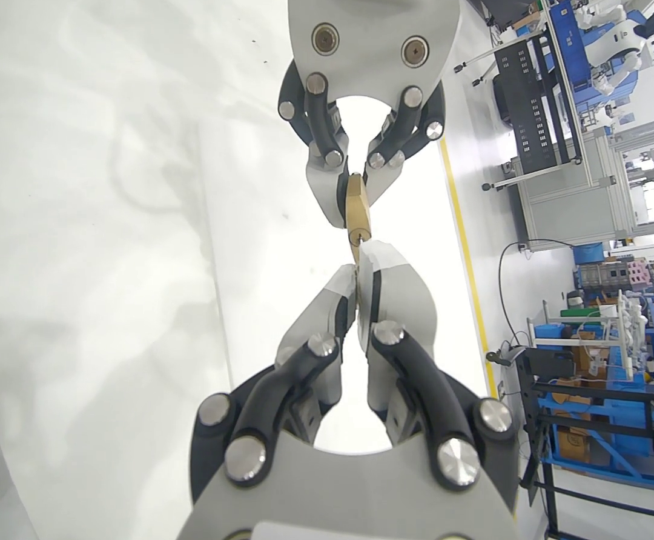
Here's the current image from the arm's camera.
Q1. does the point at (488,194) sit further than 1 m away from the lens
A1. Yes.

Q2. Work out how far the point at (578,534) is from the camera's viewpoint. A rough figure will do.
A2. 2.4 m.

Q3. how far is the point at (578,534) from the point at (570,295) in real life
A rough figure will do.
A3. 3.2 m.

